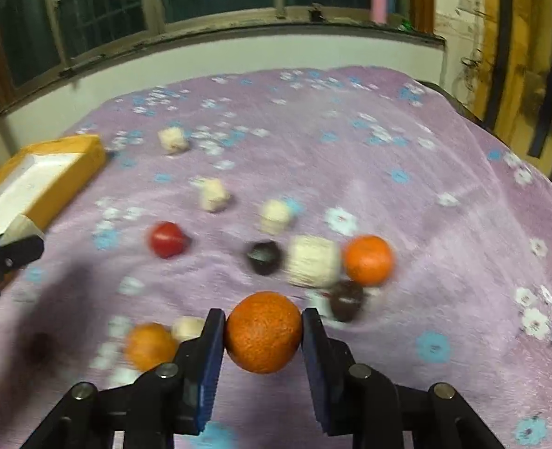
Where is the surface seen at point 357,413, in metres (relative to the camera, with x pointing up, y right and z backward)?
(-0.051, 0.023, -0.064)

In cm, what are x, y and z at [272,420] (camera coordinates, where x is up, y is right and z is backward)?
(-10.1, -0.1, -12.3)

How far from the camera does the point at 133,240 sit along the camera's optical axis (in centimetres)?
22.9

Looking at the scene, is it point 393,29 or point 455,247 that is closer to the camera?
point 455,247

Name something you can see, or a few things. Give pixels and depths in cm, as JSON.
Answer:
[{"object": "red tomato", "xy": [168, 240], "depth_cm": 20.1}, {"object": "floral purple cloth", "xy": [450, 218], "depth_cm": 20.9}, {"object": "dark small fruit", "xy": [264, 257], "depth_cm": 18.9}, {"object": "tray", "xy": [32, 186], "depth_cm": 33.1}]

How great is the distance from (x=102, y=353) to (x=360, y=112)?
1.377 ft

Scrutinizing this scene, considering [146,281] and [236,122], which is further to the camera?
[236,122]

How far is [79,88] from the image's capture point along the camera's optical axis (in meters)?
1.162

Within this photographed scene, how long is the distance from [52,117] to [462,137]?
192.5 cm

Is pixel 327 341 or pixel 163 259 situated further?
pixel 163 259

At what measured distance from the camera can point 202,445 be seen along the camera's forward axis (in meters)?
0.112

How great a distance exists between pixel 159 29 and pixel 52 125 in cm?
88.8

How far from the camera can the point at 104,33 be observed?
3.783ft

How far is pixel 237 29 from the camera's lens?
1.038m

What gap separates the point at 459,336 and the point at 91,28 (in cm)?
196.0

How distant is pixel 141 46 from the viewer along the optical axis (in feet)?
3.483

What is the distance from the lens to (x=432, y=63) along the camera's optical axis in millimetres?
1044

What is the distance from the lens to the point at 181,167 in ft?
1.031
